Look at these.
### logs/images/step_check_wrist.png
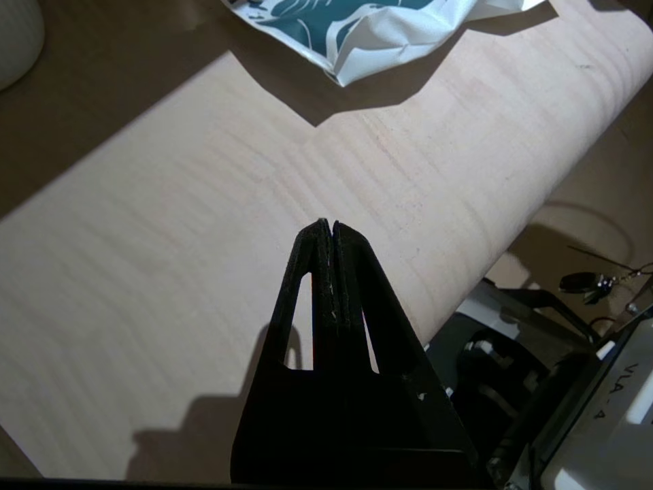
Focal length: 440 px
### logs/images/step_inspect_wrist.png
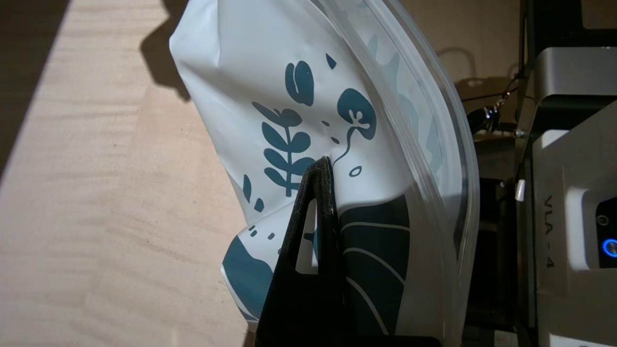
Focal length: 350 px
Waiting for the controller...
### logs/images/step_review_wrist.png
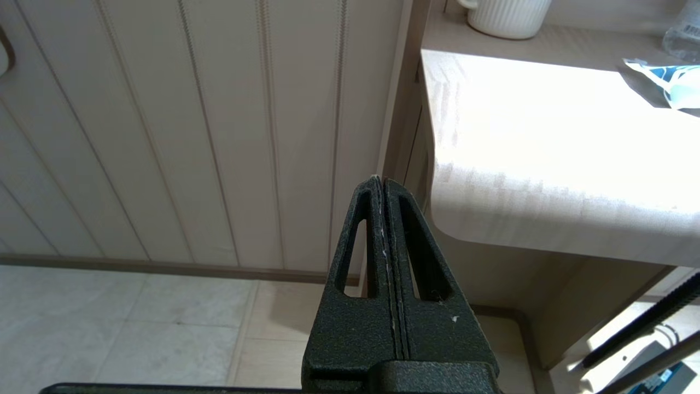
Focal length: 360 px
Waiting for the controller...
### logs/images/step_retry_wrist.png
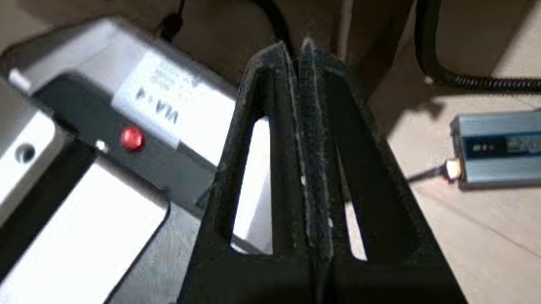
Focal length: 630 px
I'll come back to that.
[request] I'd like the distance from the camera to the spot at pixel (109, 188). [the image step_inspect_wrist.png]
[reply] 204 millimeters.
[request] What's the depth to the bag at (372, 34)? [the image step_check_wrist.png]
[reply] 234 millimeters.
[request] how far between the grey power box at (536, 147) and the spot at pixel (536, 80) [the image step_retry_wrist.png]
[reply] 106 millimeters.
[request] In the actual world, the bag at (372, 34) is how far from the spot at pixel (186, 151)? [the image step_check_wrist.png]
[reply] 119 millimeters.
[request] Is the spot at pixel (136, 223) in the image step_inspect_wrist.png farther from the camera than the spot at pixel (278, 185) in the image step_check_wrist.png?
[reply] No.
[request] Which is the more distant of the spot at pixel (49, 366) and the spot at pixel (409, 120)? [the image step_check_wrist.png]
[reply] The spot at pixel (409, 120).
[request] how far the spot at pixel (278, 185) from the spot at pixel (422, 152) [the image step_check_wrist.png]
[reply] 93 millimeters.
